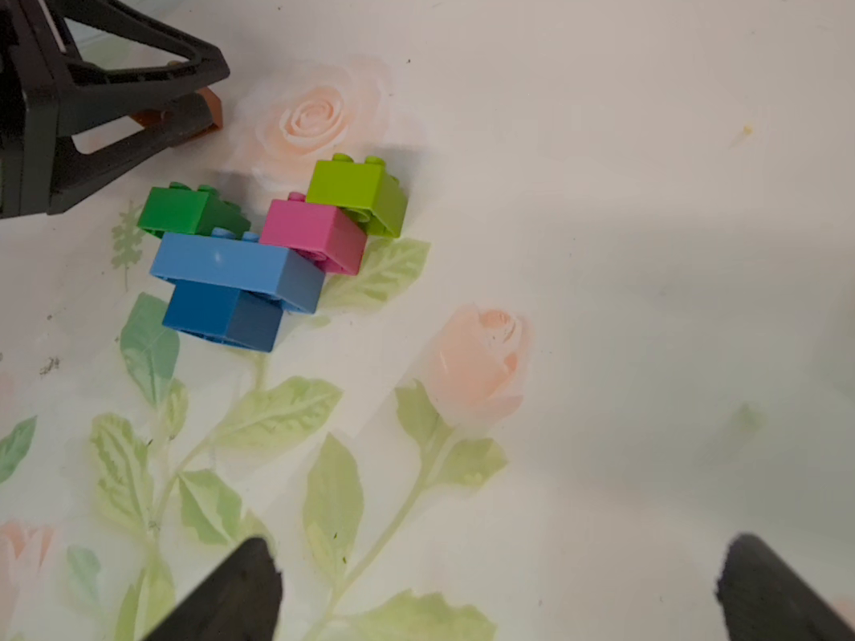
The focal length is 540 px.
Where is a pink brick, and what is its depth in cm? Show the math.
Pixel: (316, 232)
Endpoints: (269, 211), (362, 253)
Span in pixels = √((362 - 269)² + (253 - 211)²) = 102 px
Actual span ≈ 4.2 cm
Depth = focal length × actual span / span in pixels = 540 × 4.2 / 102 = 22.2 cm
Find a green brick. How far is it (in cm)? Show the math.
Pixel: (348, 184)
Endpoints: (313, 175), (405, 206)
Span in pixels = √((405 - 313)² + (206 - 175)²) = 97 px
Actual span ≈ 4.2 cm
Depth = focal length × actual span / span in pixels = 540 × 4.2 / 97 = 23.4 cm
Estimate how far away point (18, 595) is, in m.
0.233
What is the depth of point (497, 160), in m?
0.256
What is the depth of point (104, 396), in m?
0.255
